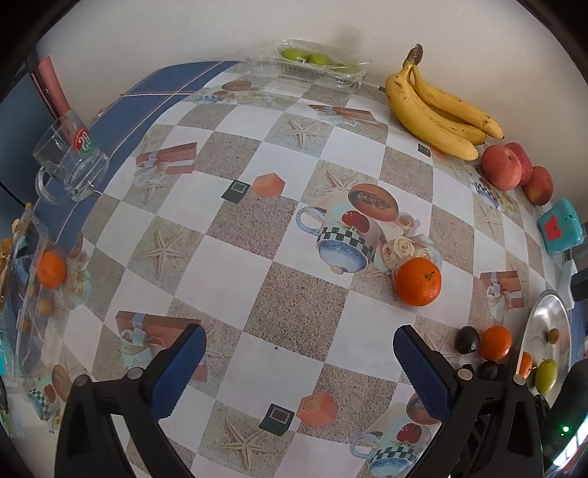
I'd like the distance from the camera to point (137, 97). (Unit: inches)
11.4
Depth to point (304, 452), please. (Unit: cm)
13.0
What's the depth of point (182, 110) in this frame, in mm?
243
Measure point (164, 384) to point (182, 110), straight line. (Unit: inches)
13.3
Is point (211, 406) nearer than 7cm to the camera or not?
Nope
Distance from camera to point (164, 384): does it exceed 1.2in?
Yep
